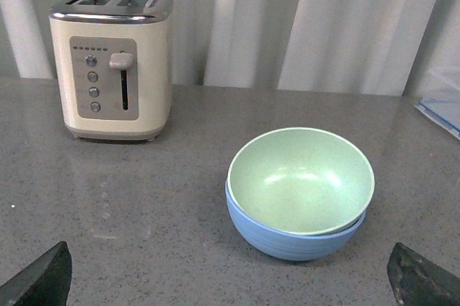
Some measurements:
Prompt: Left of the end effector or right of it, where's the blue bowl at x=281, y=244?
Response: Right.

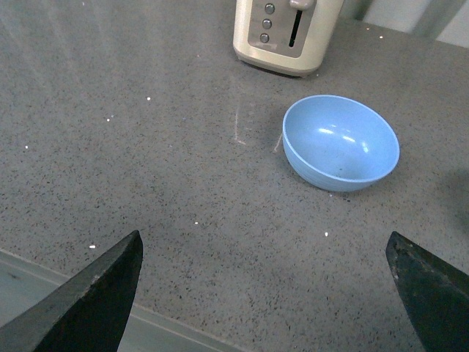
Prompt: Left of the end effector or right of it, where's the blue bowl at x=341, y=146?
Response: Right.

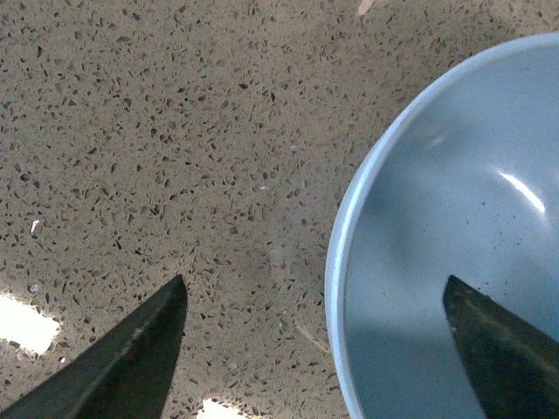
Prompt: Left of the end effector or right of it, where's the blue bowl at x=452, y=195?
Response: Right.

